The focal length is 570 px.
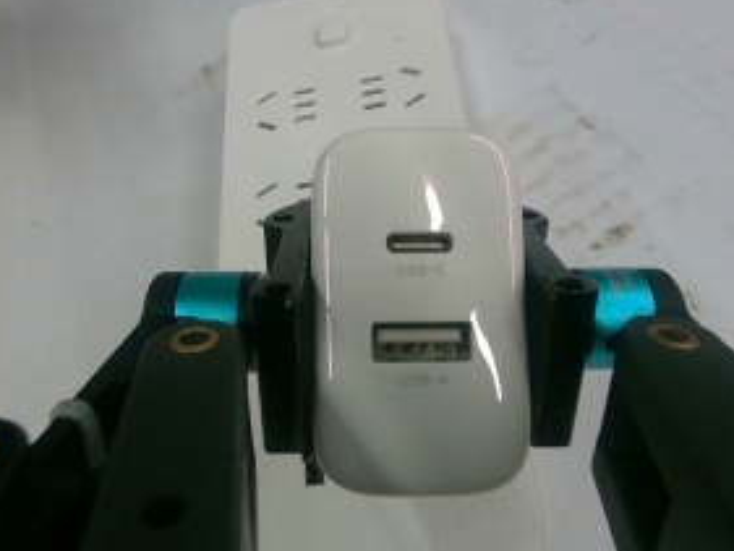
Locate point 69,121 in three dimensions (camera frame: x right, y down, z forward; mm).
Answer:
(-141, -73, 264)

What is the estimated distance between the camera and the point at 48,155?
10.12 inches

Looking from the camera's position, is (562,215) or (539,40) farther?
(539,40)

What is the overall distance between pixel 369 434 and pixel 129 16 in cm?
28.6

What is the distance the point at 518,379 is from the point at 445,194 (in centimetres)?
3.2

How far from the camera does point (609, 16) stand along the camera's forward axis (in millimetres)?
243

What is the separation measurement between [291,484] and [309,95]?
0.443 feet

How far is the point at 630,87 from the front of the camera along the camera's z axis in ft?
0.738

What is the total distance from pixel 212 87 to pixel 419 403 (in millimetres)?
215

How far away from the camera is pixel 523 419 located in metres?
0.090

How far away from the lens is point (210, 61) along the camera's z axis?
0.877 ft

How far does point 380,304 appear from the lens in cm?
9.2

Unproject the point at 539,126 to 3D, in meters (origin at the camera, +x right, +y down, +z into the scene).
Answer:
(0.067, -0.058, 0.223)

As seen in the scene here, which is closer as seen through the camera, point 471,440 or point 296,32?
point 471,440

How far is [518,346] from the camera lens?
9.1 centimetres

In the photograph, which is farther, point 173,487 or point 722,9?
point 722,9

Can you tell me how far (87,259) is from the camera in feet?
0.747

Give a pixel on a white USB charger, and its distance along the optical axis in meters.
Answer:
(416,319), 0.091 meters
